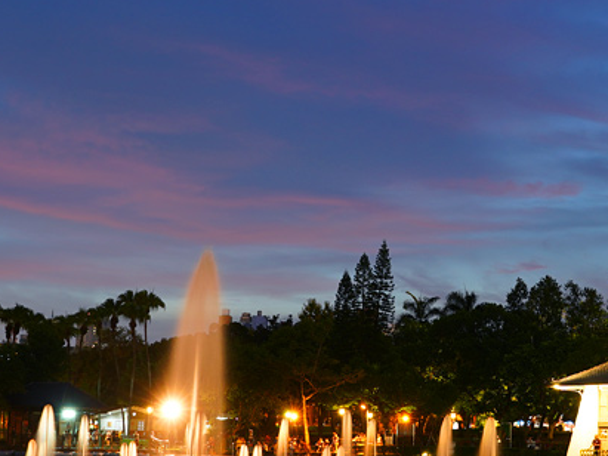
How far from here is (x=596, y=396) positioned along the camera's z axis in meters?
56.4

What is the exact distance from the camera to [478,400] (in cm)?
7755

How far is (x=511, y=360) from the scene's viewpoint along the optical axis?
251ft

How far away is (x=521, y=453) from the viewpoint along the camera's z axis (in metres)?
73.5

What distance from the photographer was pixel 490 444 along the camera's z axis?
56531 millimetres

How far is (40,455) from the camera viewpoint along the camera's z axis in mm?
61612

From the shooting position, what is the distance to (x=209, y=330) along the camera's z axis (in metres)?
39.2
